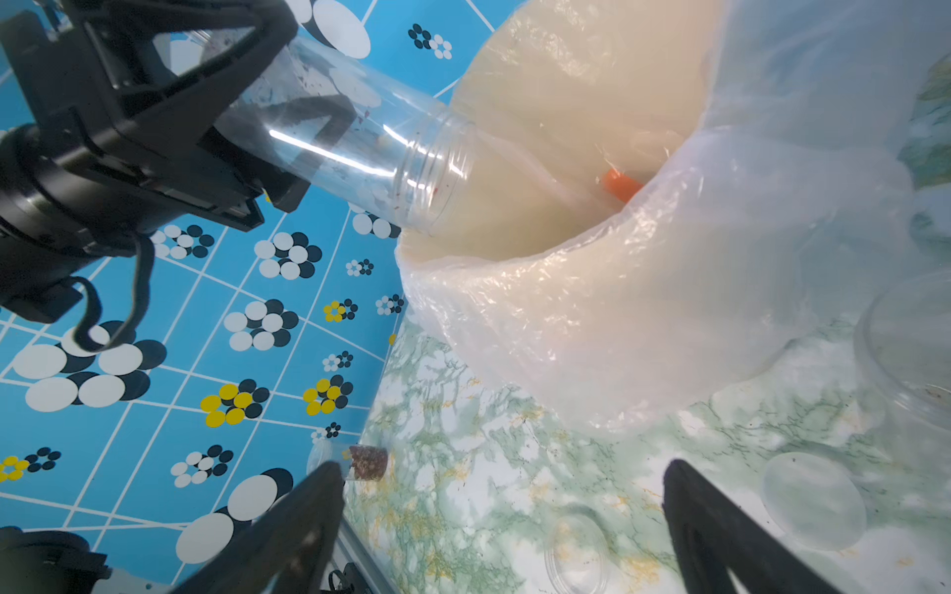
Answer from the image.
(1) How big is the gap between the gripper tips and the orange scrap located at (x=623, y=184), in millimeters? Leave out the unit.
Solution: 299
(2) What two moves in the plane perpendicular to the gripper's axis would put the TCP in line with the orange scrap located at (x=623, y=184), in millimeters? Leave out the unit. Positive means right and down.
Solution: [123, -29]
